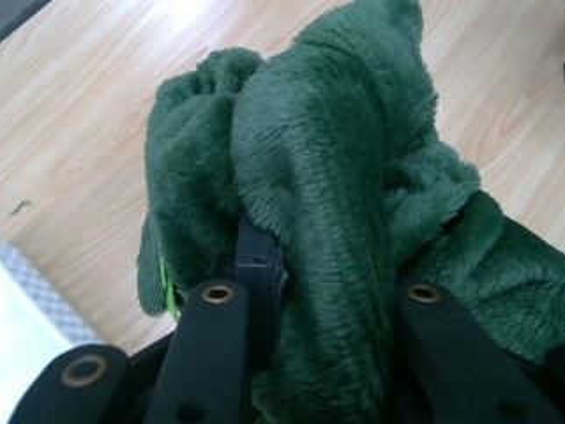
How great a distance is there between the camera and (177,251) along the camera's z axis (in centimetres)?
9.3

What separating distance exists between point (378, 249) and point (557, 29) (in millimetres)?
421

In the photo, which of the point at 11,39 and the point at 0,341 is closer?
the point at 0,341

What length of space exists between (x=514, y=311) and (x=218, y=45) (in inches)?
14.24

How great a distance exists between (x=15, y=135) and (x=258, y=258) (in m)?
0.377

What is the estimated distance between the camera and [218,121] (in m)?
0.094

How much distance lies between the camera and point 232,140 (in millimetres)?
90

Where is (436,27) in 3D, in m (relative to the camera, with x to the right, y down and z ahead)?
(0.150, -0.180, 0.380)

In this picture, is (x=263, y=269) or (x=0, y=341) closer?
(x=263, y=269)

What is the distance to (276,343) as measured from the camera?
0.265 ft

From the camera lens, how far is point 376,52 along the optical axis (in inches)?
3.61

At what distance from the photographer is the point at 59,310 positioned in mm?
265

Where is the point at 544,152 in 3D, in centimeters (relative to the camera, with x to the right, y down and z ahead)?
(22.0, -5.0, 33.4)

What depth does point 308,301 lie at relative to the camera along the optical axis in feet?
0.253

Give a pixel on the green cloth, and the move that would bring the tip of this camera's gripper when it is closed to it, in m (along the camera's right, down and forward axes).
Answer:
[327,175], offset (0.006, -0.014, -0.035)

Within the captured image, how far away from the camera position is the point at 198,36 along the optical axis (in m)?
0.382

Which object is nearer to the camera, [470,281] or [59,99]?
[470,281]

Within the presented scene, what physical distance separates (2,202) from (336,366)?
1.209 feet
